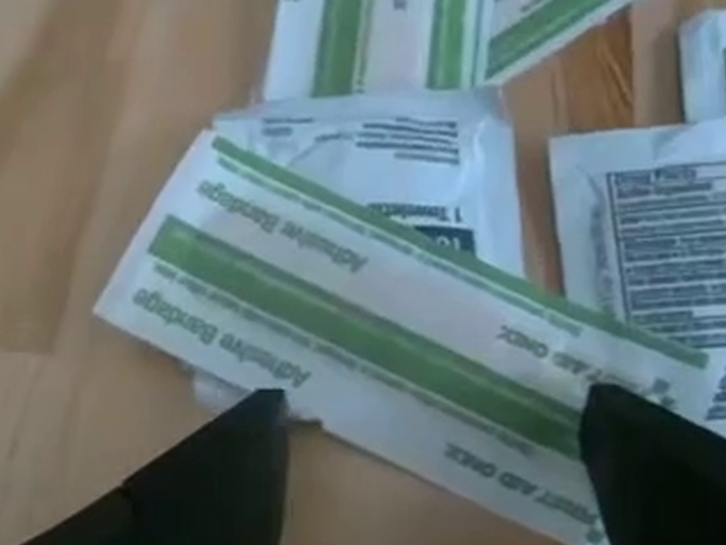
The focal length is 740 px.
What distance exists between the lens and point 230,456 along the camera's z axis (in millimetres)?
79

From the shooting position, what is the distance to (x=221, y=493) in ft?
0.243

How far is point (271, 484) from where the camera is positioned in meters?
0.089

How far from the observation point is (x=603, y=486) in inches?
3.52

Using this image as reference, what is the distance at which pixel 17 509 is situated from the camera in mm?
92

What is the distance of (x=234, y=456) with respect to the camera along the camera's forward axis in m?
0.080

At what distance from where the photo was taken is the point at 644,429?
0.277 ft

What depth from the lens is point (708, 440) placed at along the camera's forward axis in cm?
8.2
